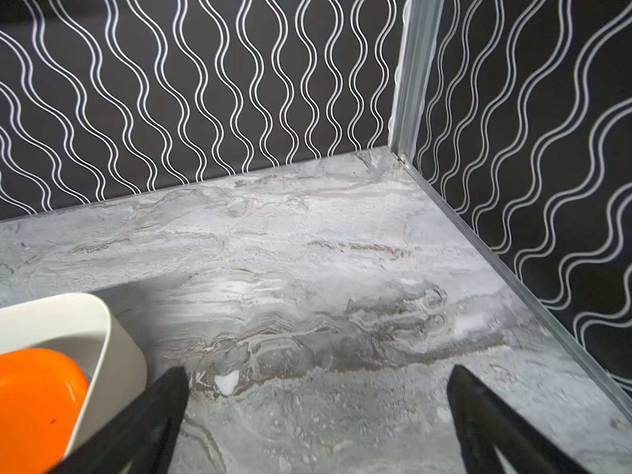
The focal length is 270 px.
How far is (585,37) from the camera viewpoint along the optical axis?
0.22 metres

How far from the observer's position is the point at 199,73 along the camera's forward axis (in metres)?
0.38

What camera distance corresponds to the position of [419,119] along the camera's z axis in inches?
18.55

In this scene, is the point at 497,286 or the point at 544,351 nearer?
the point at 544,351

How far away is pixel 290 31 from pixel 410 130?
0.26 m

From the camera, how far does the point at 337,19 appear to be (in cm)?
37.6

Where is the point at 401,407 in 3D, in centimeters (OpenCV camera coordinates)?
(6.8, 12.6, 21.3)

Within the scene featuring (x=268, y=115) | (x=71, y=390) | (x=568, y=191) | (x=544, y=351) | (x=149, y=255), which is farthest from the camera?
(x=268, y=115)

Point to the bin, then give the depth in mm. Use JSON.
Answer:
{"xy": [115, 341], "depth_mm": 193}

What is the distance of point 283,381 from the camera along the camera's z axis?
0.23 metres

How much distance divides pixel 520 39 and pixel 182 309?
44.0cm

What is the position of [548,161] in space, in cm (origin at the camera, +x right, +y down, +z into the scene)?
(23.7, -7.2, 26.7)

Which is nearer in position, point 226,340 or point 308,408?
point 308,408

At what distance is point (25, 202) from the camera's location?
0.43 m

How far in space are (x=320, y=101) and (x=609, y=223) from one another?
1.260 feet

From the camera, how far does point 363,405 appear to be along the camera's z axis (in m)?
0.21

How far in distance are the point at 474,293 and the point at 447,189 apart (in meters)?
0.22

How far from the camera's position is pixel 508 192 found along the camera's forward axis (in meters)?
0.32
